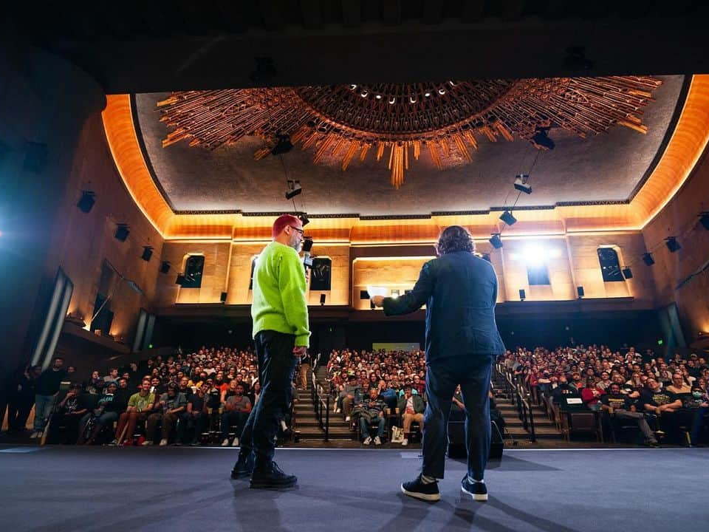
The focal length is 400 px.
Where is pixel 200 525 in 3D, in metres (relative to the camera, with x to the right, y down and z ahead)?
(-0.57, 0.97, 1.52)

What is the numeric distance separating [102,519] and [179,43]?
5623mm

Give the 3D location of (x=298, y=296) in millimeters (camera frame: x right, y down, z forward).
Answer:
(-339, 188, 2458)

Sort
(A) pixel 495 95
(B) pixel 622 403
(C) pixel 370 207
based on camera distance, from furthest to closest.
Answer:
1. (C) pixel 370 207
2. (A) pixel 495 95
3. (B) pixel 622 403

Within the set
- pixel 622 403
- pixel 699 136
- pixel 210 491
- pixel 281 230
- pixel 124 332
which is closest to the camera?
pixel 210 491

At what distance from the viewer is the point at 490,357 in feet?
7.30

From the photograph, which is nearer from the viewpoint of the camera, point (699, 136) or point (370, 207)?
point (699, 136)

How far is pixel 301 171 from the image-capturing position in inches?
543

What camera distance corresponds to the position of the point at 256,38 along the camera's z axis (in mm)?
5346

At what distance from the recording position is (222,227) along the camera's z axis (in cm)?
1735

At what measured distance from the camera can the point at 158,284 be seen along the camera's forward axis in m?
16.5

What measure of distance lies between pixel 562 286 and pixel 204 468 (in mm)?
15959

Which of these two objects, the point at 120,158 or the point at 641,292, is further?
the point at 641,292

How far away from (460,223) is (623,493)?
48.6ft

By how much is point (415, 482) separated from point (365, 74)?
18.4 feet

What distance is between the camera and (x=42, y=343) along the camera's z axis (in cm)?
651

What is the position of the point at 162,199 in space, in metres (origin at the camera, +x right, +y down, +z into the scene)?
(-7.47, -2.61, 15.87)

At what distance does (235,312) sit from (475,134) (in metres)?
11.4

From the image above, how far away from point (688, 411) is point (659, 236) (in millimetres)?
10145

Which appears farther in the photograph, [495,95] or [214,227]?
[214,227]

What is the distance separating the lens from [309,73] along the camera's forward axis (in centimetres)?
599

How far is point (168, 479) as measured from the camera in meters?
2.49

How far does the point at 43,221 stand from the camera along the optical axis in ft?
18.9
